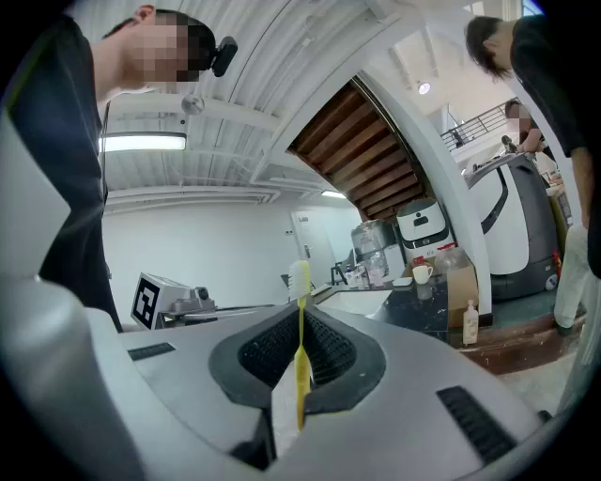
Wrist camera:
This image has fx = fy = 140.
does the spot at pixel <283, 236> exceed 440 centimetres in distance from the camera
no

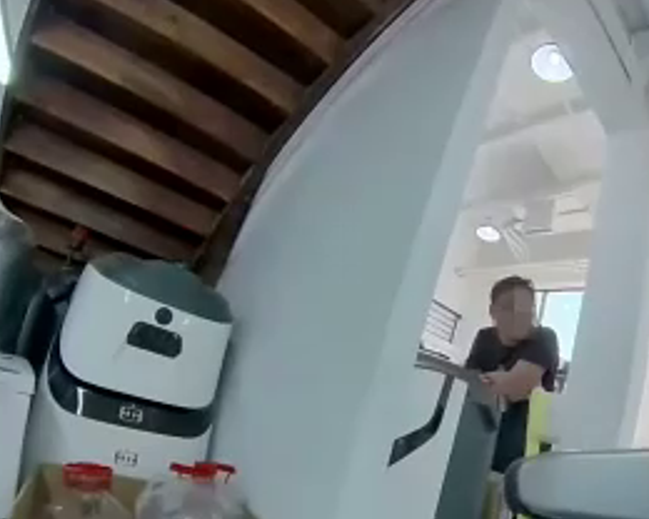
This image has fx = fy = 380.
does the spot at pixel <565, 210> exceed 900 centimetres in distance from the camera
no

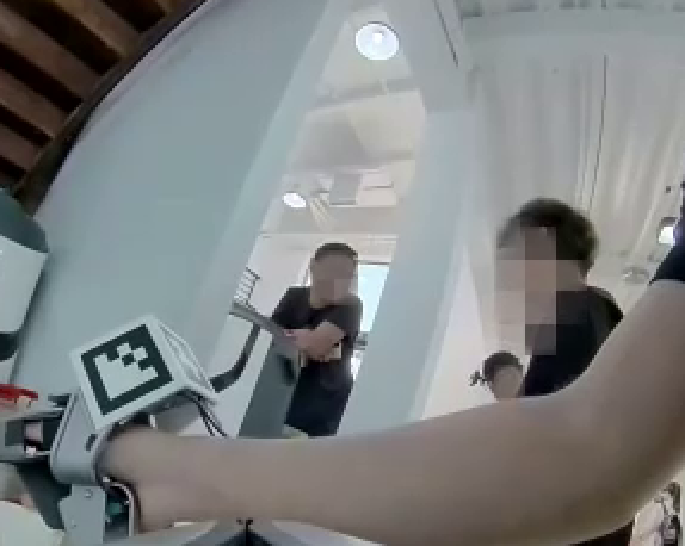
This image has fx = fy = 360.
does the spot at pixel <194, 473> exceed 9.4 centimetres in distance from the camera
yes

